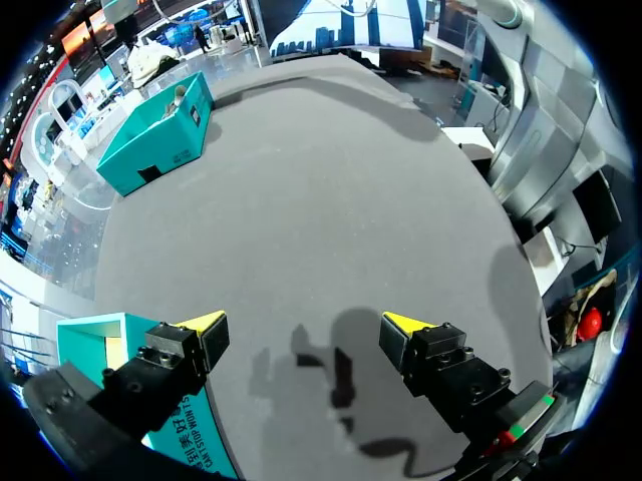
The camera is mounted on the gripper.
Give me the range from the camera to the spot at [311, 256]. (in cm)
30.9 cm
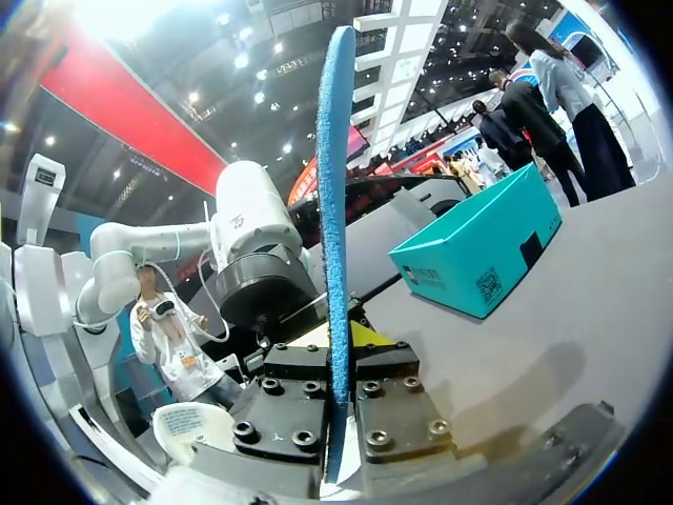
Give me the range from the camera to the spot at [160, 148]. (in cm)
376.1 cm
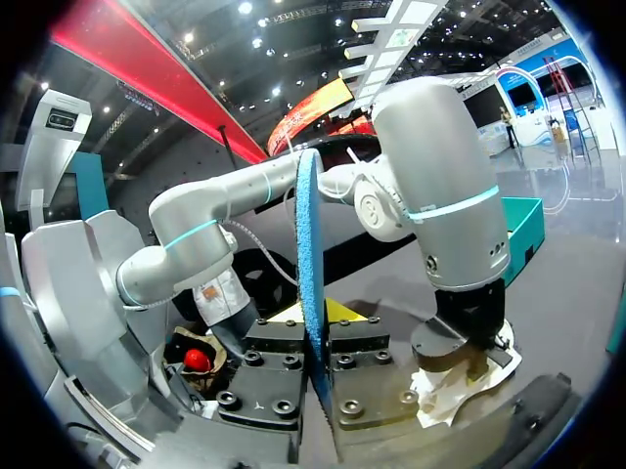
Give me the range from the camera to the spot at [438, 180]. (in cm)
13.3 cm
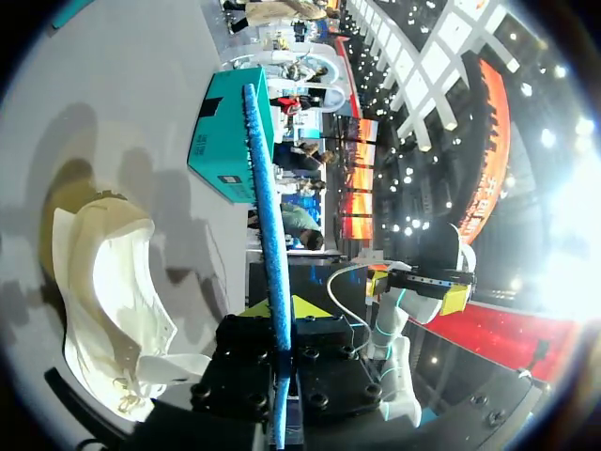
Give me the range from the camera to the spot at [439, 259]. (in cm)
21.9 cm
